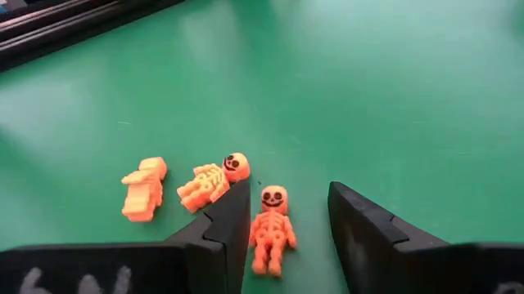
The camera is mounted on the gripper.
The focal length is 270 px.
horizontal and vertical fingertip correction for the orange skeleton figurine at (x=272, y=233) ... left 0.3 inches, then down 0.5 inches
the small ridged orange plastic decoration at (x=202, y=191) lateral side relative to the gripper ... left
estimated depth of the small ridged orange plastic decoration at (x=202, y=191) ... 4.6 inches
